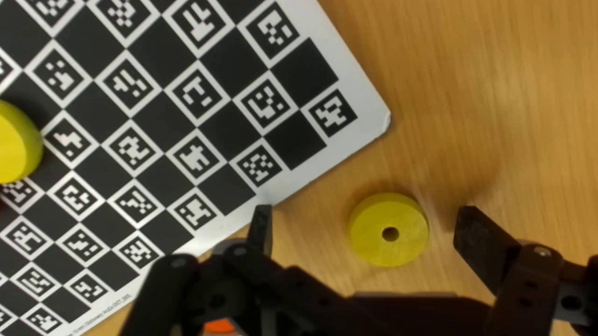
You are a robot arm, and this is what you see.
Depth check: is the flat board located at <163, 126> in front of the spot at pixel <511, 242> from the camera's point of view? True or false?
False
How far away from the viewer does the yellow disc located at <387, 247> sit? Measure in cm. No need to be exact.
16 cm
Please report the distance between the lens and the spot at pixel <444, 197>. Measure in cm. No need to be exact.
16 cm
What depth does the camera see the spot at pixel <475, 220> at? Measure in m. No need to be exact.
0.14 m
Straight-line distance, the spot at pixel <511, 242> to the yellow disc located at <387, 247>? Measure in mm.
51 mm
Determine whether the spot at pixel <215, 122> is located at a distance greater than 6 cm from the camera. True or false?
True
